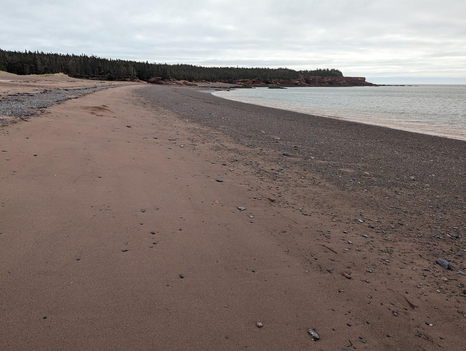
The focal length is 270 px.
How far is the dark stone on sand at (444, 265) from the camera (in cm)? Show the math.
Endpoints: (436, 259), (452, 269)
Physical size ≈ 23.7 cm
Size in pixels = √((452 − 436)² + (269 − 259)²) = 19 px
Depth = focal length × physical size / size in pixels = 270 × 23.7 / 19 = 336.8 cm
